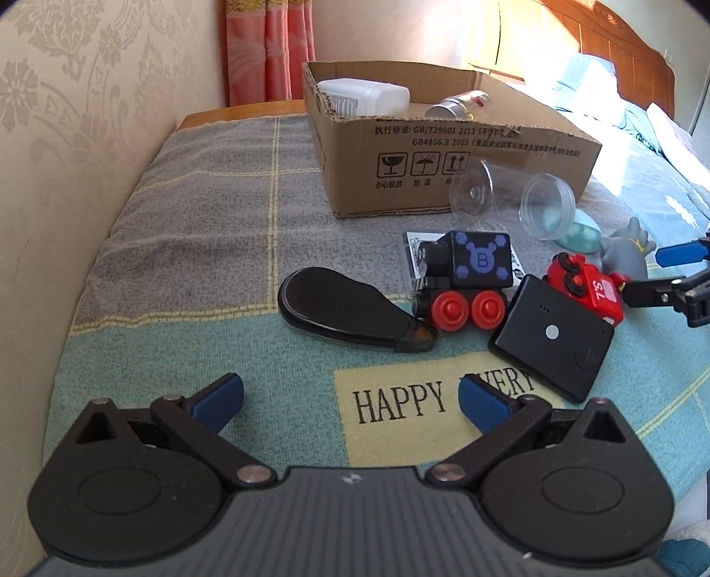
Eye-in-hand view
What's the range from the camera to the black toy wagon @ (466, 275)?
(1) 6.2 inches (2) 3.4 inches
1
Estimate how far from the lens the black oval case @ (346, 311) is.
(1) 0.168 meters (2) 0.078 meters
1
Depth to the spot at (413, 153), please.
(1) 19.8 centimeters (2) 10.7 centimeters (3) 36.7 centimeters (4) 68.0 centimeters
1
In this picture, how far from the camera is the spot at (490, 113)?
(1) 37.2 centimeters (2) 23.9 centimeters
1
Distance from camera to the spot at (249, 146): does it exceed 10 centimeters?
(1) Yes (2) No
1
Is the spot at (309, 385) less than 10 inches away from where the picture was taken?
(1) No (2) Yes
2
